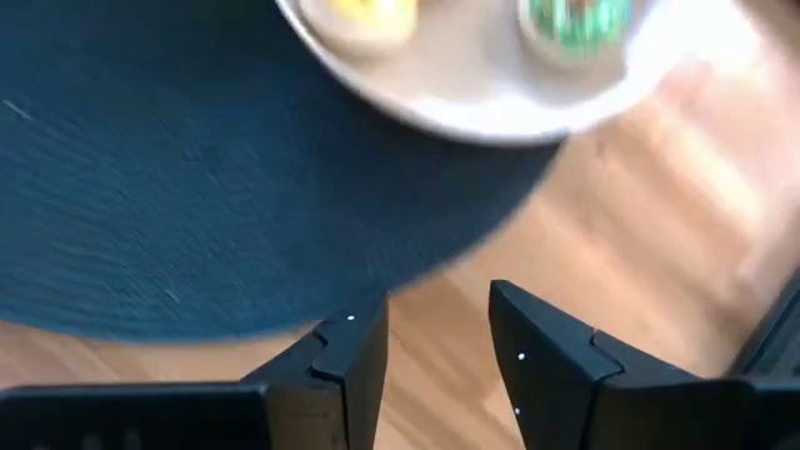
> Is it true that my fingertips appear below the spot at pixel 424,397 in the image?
no
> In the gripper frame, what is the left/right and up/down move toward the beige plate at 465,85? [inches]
right 0.7 inches; up 2.0 inches
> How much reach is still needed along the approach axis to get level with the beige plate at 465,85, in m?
about 0.101 meters
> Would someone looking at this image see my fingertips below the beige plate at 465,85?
yes
